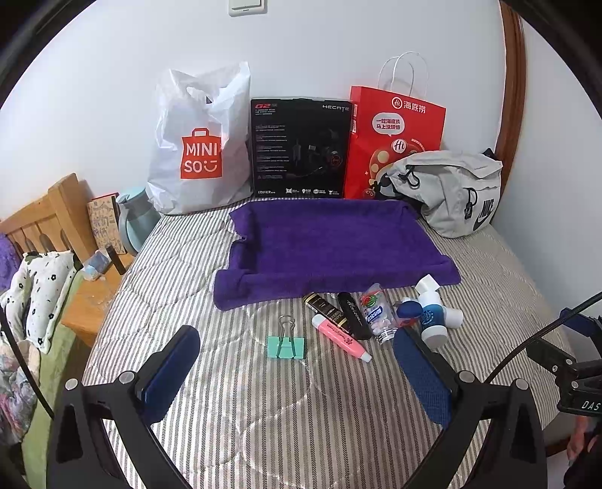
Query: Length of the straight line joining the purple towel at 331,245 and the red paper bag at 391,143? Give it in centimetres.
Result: 26.9
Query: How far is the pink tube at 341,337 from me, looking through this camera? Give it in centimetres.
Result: 26.1
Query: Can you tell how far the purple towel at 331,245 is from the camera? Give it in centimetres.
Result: 40.0
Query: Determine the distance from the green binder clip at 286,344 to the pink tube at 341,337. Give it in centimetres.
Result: 6.5
